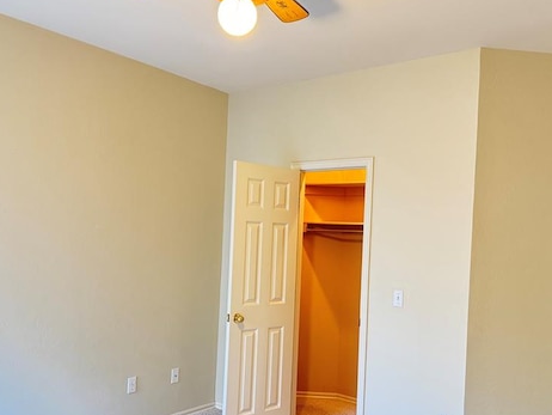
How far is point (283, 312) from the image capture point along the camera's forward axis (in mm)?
3759

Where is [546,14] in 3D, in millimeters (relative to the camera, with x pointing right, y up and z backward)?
(1434, 1016, -2594)

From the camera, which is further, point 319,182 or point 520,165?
point 319,182

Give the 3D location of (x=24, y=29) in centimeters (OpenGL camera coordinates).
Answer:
(-156, 110, -304)

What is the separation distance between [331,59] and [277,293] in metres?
1.78

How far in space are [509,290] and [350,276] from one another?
184 cm

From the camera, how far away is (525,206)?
3065 mm

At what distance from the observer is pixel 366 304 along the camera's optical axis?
342 centimetres

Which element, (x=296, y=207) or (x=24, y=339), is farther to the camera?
(x=296, y=207)

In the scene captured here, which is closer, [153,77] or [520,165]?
[520,165]

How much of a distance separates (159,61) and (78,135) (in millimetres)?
840

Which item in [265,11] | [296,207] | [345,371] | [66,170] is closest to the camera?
[265,11]

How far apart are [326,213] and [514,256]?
2167 mm

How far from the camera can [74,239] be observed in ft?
10.7

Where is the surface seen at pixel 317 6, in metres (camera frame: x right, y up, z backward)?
(0.22, 1.07, -2.62)

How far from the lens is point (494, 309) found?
9.88 feet

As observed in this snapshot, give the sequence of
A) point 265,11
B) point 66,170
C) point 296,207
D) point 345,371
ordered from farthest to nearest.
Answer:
point 345,371, point 296,207, point 66,170, point 265,11

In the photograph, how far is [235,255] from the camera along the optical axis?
11.4 ft

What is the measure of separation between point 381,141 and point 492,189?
82cm

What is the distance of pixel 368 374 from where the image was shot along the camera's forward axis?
3357 millimetres

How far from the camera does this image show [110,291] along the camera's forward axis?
3.46 m

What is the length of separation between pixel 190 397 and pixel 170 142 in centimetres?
214

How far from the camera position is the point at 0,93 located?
9.62ft
